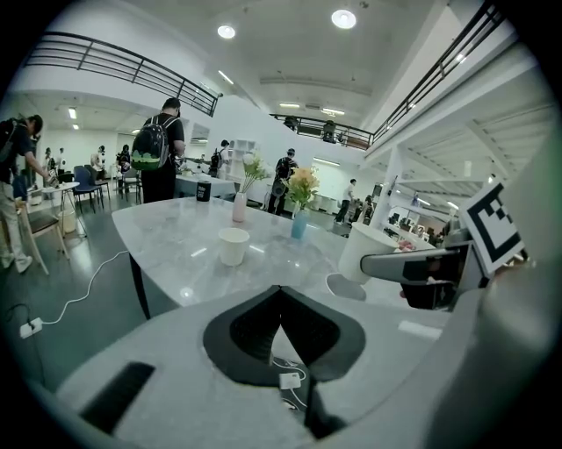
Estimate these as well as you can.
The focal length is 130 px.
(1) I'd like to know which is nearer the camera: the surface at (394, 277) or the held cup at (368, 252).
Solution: The surface at (394, 277).
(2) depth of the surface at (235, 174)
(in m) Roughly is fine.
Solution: 3.9 m.
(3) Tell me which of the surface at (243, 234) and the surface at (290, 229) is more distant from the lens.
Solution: The surface at (290, 229).
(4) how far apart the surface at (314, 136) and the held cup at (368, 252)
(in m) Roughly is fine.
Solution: 5.9 m.
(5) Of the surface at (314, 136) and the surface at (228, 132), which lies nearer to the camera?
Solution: The surface at (228, 132).
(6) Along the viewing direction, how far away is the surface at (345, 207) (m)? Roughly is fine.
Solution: 4.2 m.
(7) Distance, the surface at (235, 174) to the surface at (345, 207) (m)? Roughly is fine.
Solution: 3.7 m.
